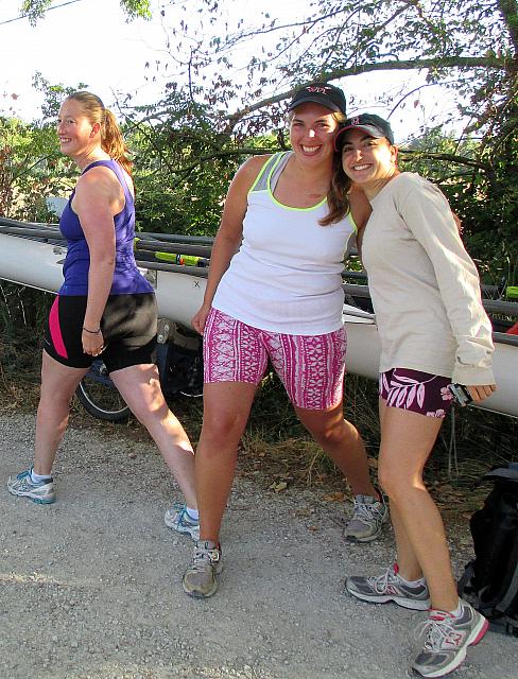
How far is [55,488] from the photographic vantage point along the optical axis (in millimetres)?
3984

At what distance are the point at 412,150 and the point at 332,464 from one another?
283 centimetres

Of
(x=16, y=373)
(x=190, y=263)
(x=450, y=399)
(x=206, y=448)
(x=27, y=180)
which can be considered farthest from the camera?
(x=27, y=180)

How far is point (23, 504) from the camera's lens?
3.76 m

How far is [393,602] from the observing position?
2971 millimetres

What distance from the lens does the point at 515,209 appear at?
5.20 m

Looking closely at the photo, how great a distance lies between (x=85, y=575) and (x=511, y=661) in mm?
1683

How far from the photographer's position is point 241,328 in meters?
2.97

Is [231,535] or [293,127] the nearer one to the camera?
[293,127]

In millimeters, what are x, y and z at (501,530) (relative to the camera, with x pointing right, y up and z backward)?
(895, -707, -2768)

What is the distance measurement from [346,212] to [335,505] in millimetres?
1661

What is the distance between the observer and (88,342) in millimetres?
3354

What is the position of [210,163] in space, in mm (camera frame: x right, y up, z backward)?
(-459, 1670, -7129)

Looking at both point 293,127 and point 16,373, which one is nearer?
point 293,127

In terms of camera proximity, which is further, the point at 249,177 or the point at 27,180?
the point at 27,180

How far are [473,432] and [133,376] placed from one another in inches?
78.2

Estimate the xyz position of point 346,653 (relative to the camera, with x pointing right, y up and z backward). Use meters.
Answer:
(0.31, -1.11, -2.66)

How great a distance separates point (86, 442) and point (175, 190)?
10.8ft

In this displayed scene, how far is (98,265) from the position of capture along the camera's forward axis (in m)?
3.26

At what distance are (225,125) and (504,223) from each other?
2.99 m

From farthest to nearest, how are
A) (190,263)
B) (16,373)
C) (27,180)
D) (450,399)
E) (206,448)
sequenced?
(27,180) → (16,373) → (190,263) → (206,448) → (450,399)

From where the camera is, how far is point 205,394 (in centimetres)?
302

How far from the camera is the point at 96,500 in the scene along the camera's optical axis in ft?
12.7
